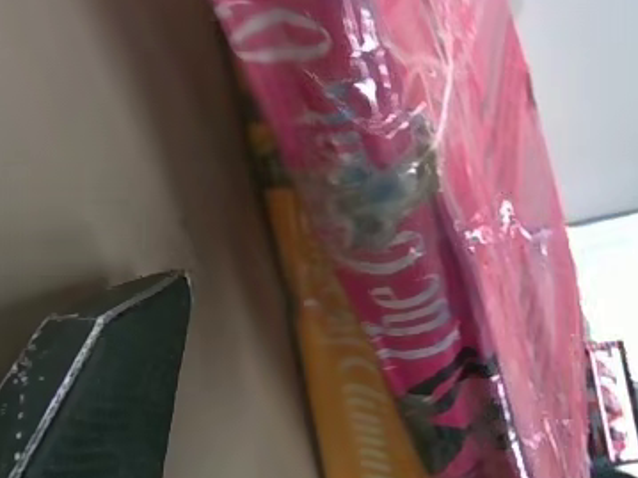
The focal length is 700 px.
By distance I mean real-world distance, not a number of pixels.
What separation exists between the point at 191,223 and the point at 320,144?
1.34 inches

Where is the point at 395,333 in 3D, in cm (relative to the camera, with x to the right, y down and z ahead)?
(1.2, 1.4, 10.6)

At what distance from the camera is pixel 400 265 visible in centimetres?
9.8

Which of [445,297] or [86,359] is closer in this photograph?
[86,359]

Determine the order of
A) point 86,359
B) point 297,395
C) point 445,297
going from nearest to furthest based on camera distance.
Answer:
point 86,359
point 445,297
point 297,395

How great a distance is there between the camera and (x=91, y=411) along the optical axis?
7.0 centimetres

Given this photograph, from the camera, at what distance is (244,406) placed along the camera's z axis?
0.127 meters

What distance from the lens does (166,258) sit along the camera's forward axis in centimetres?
10.9

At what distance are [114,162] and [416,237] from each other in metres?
0.045

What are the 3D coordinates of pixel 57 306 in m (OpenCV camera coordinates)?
(-0.033, 0.009, 0.092)

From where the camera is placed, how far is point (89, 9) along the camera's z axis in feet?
0.337

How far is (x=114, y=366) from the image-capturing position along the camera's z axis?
75 millimetres

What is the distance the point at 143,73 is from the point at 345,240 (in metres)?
0.043

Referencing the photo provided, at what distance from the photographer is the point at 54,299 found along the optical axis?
9.2 centimetres

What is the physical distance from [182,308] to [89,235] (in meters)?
0.016

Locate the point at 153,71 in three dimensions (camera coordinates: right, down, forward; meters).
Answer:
(-0.026, -0.027, 0.114)

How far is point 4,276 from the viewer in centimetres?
8.5

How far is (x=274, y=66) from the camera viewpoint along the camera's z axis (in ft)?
0.289

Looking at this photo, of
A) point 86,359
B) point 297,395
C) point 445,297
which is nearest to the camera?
point 86,359

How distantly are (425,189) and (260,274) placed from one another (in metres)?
0.060
